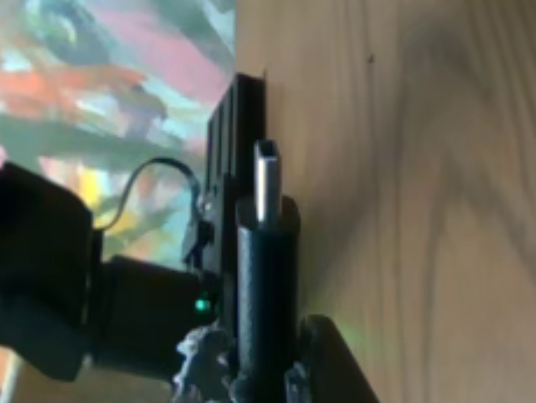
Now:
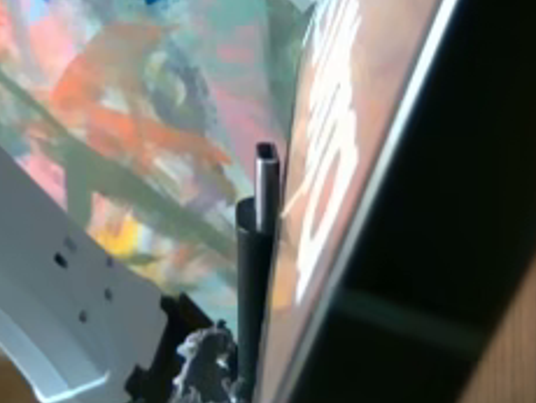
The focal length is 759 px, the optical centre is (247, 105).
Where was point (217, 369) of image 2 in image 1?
on the gripper
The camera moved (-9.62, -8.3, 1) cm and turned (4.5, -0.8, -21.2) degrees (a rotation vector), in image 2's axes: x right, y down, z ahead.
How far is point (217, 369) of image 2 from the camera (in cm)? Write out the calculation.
In image 1: it moves with the camera, so can't triangulate
Depth ≈ 8.0 cm
